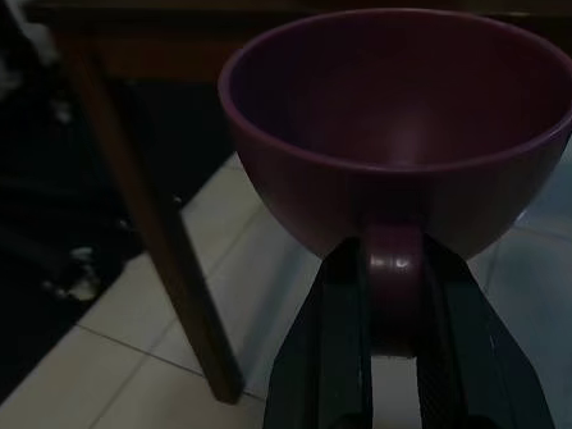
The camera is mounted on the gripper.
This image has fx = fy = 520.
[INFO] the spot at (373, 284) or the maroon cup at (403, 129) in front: the spot at (373, 284)
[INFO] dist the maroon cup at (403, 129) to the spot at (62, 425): 91.7 cm
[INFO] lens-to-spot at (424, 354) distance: 9.1 cm
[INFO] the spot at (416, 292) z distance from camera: 9.3 cm
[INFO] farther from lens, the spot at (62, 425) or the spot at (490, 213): the spot at (62, 425)
